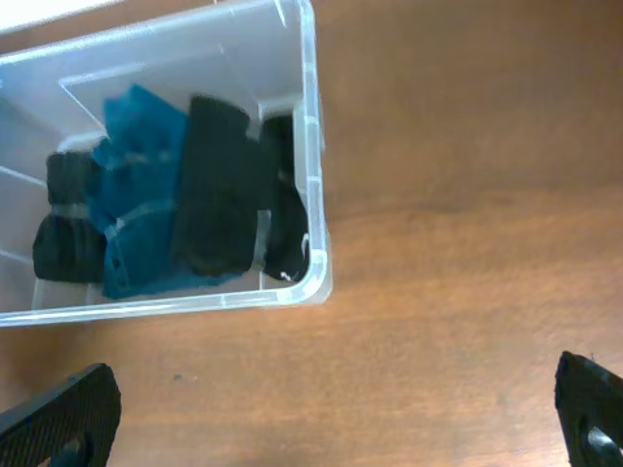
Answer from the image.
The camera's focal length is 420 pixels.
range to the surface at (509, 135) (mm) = 429
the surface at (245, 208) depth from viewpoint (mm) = 365
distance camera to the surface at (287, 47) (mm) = 426
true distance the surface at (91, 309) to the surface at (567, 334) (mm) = 395
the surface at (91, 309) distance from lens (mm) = 322
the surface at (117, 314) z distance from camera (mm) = 320
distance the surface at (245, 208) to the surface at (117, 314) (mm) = 131
